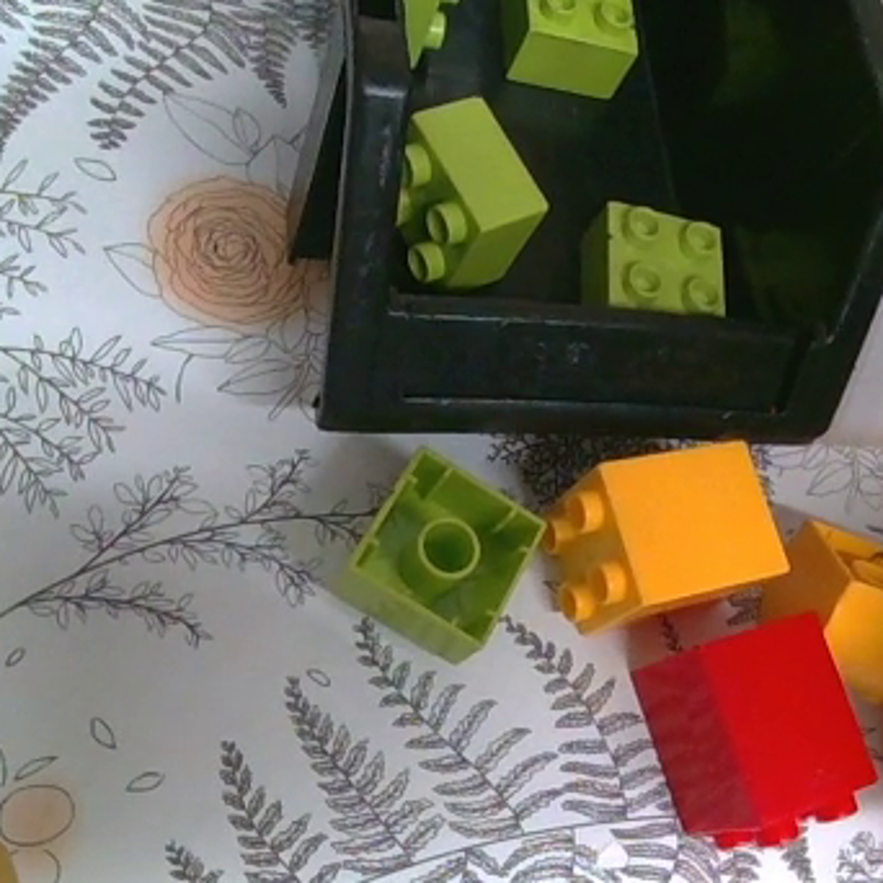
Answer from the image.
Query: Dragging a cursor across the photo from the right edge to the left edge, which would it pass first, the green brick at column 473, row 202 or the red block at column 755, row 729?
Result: The red block
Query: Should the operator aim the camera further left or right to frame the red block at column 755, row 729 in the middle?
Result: Right
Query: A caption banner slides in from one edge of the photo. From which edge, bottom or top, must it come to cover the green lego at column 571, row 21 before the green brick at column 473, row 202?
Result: Top
